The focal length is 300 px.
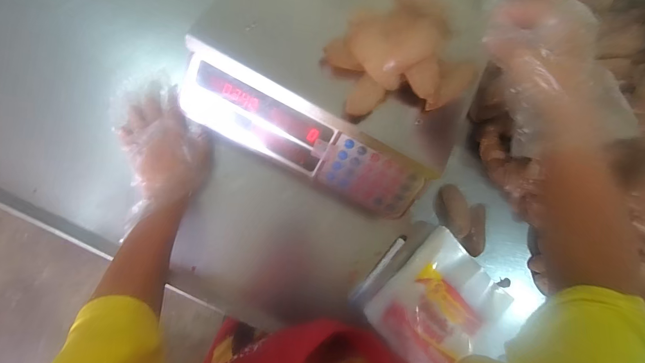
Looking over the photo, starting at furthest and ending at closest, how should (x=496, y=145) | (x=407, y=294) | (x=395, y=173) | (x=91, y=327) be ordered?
1. (x=496, y=145)
2. (x=407, y=294)
3. (x=395, y=173)
4. (x=91, y=327)

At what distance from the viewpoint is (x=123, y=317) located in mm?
274

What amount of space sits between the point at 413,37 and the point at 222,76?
23.8 centimetres

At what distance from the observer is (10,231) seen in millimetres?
1142

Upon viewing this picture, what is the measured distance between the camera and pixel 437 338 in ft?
1.440

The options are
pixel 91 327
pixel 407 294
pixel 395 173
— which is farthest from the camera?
pixel 407 294

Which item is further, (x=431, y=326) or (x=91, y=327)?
(x=431, y=326)

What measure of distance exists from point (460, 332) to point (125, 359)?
16.86 inches

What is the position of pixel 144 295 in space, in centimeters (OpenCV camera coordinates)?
(-19.6, 12.5, 32.7)

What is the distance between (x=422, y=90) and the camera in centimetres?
36.4

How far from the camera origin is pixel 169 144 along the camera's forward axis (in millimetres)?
413

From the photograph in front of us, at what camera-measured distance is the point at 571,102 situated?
0.885ft

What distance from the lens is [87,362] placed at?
0.787ft

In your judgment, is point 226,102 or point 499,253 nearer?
point 226,102

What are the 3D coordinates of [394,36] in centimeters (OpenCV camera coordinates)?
(8.3, -16.6, 34.3)

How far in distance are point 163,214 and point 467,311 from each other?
1.486ft

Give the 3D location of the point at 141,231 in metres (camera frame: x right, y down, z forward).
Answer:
(-0.213, 0.059, 0.351)

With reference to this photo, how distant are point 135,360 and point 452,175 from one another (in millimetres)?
489

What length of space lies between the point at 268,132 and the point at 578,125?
0.332 meters

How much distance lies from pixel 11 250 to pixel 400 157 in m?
1.532

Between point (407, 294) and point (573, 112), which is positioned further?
point (407, 294)

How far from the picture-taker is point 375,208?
0.425m

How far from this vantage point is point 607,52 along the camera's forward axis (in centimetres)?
43.1
